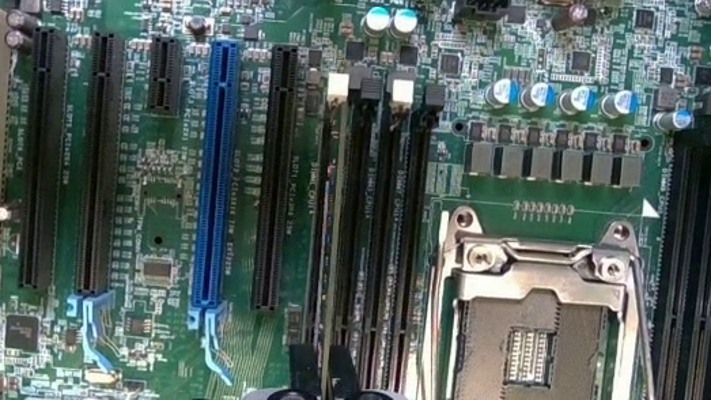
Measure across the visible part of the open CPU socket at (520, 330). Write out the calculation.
Real size ~ 7.9 cm
Edge pixels: (427, 322), (640, 341)
Size in the image = sqrt((640 - 427)**2 + (341 - 322)**2) = 214 px
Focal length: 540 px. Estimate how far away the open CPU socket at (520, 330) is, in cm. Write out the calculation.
Depth = focal length * real size / size in the image = 540 * 7.9 / 214 = 19.9 cm
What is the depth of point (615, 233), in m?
0.19
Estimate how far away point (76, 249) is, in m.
0.18
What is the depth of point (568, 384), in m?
0.19
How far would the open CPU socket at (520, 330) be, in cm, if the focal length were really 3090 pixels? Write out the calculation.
Depth = focal length * real size / size in the image = 3090 * 7.9 / 214 = 114.1 cm
